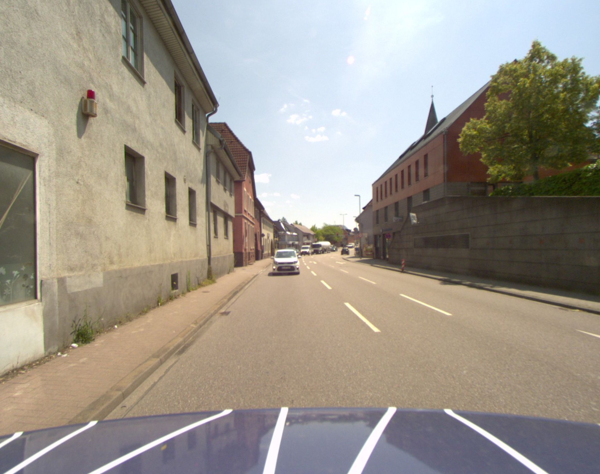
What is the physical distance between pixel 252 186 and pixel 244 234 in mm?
8015

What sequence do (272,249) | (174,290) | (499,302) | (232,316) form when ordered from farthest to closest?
1. (272,249)
2. (499,302)
3. (174,290)
4. (232,316)

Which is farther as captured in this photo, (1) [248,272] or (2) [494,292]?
(1) [248,272]

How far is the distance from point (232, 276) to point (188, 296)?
23.0 ft

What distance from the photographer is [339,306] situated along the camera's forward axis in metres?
9.12

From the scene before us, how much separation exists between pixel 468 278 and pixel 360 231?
3309 cm

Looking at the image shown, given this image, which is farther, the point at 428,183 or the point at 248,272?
the point at 428,183

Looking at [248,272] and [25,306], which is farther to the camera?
[248,272]

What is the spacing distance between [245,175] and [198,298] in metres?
16.5

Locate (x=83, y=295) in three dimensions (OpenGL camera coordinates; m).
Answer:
(-3.36, -0.91, -4.72)

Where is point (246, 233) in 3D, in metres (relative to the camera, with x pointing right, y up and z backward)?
(-4.59, 0.23, -26.34)

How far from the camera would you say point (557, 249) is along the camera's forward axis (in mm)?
10860

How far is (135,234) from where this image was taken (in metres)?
6.62

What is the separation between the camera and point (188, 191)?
10.7 m

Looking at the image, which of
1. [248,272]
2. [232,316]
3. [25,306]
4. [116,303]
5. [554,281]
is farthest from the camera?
[248,272]

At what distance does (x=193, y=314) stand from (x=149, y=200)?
288cm

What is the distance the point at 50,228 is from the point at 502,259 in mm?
15096

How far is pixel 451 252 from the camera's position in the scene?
17687 millimetres

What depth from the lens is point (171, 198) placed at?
921cm

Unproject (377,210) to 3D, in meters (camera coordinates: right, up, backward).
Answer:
(9.36, 3.21, -39.80)

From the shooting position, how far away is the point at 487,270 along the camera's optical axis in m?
14.6

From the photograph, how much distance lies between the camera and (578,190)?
13034 millimetres

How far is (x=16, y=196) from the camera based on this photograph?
12.1 feet
